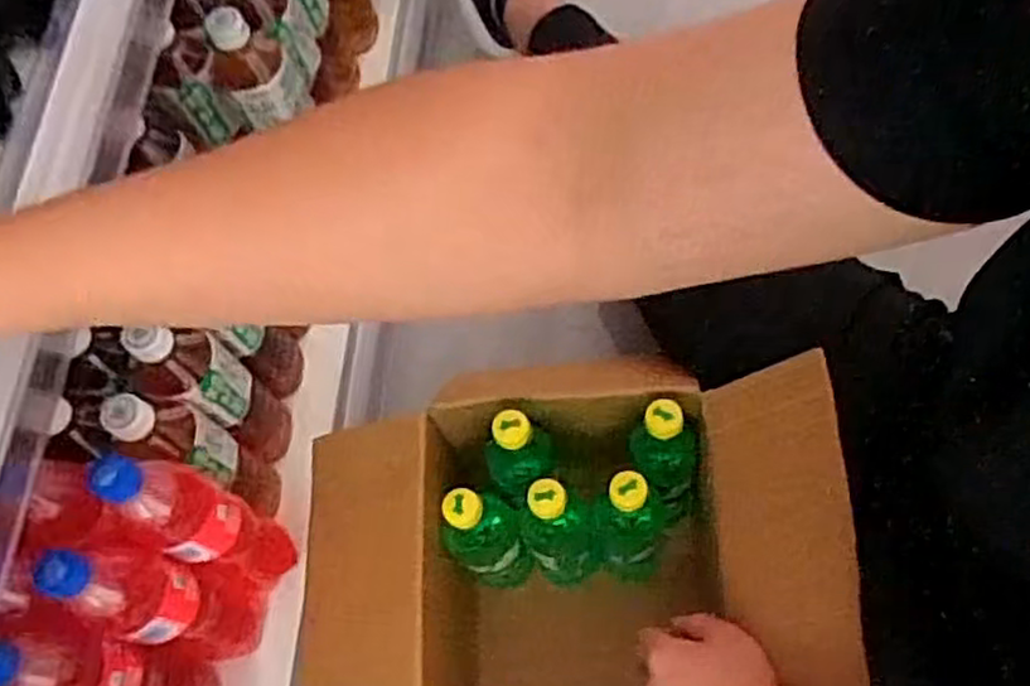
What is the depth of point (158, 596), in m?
0.605
